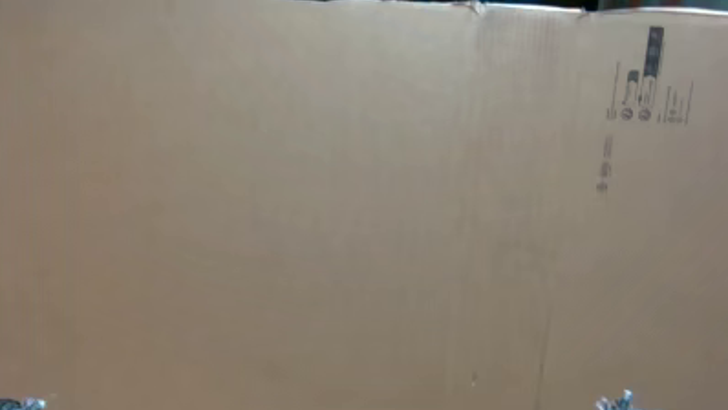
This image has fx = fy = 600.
**how far away is the spot at pixel (39,105) from the camera in this shot
(A) 77.6 cm
(B) 142.1 cm
(C) 260.0 cm**
A

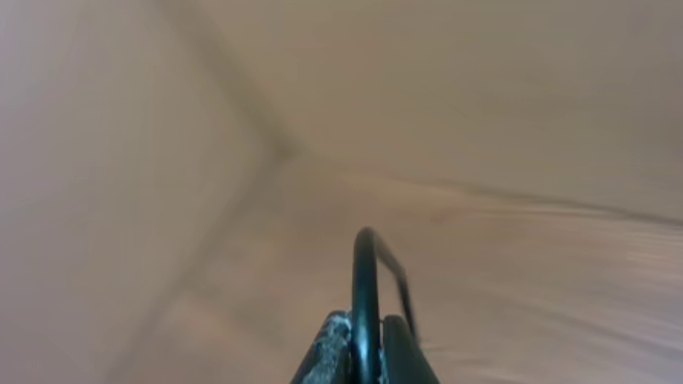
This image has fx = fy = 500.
**how far away is the spot at pixel (446,32) from the camera in this shot
(A) 56.6 cm
(B) 124.2 cm**
A

